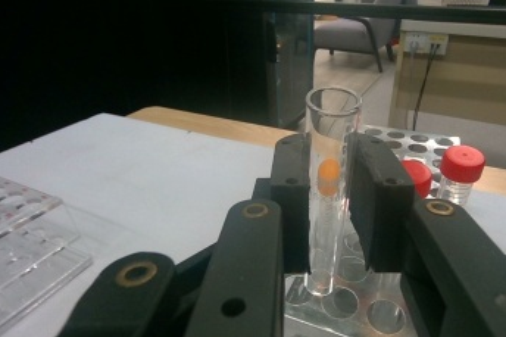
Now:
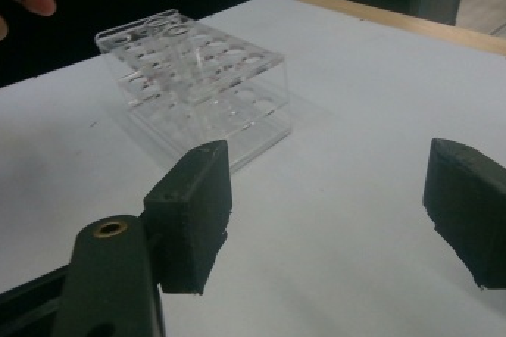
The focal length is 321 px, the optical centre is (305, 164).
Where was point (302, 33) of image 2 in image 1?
[128, 151]
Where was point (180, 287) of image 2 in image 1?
on the gripper
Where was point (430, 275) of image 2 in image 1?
out of view
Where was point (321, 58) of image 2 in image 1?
[142, 175]
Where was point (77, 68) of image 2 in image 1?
out of view
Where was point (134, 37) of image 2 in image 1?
out of view
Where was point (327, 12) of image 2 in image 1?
[158, 127]
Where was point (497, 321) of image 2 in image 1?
out of view
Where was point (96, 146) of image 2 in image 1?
out of view
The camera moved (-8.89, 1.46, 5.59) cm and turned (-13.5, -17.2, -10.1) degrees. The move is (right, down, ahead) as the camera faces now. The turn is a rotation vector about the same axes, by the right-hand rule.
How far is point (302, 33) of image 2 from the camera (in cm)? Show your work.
Match in image 1: (128, 151)
Lens distortion: small
Without the rotation = (128, 151) rotated by (13.5, 17.2, 10.1) degrees = (245, 57)
Disparity in x = 245 - 302 = -57 px
Pixels from centre = 245 - 305 = -60 px
Depth = (focal length * move right - pixels from centre * move ahead) / disparity = (321 * (-8.89) - (-60) * 5.59) / (-57) = (-2853.69 - (-335.4)) / (-57) = -2518.29 / (-57) = 44.2 cm
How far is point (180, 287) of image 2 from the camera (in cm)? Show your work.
Match in image 1: it moves with the camera, so can't triangulate
Depth ≈ 7.4 cm
